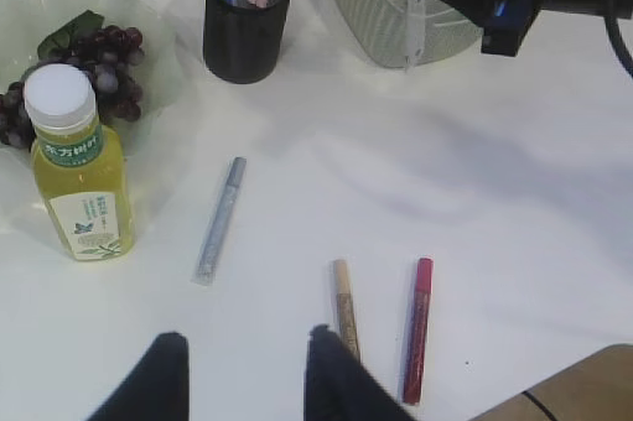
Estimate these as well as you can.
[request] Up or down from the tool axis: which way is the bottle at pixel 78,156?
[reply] down
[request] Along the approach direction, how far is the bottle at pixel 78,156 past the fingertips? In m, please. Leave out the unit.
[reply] 0.279
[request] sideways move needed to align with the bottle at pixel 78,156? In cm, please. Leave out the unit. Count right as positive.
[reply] -10.6
